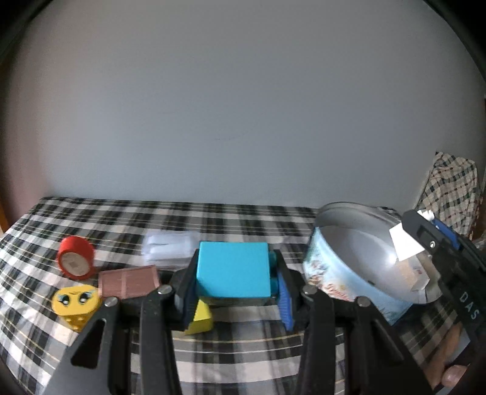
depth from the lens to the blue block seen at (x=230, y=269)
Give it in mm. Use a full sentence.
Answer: The distance from the camera to the blue block seen at (x=230, y=269) is 97 mm.
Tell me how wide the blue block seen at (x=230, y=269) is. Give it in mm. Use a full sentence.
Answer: The width of the blue block seen at (x=230, y=269) is 40 mm.
